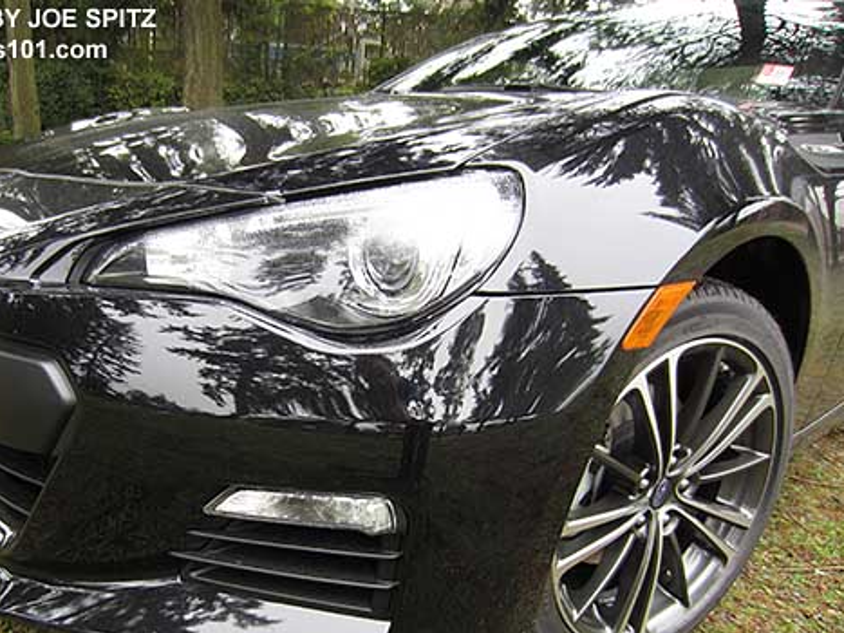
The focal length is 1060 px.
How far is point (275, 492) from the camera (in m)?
1.321
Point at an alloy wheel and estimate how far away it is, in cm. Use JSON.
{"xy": [669, 494], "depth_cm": 165.5}
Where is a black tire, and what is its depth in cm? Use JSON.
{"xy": [676, 335], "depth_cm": 150.5}
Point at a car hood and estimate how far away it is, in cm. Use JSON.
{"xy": [284, 141], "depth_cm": 166.6}
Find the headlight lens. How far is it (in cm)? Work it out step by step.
Location: (335, 250)
Edges: (85, 279), (515, 232)
Size in the image = sqrt((515 - 85)^2 + (279 - 232)^2) = 433 px
True size ≈ 55.0 cm
Depth = focal length * true size / size in the image = 1060 * 55.0 / 433 = 134.6 cm
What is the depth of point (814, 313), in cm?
175.9
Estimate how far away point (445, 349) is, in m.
1.285
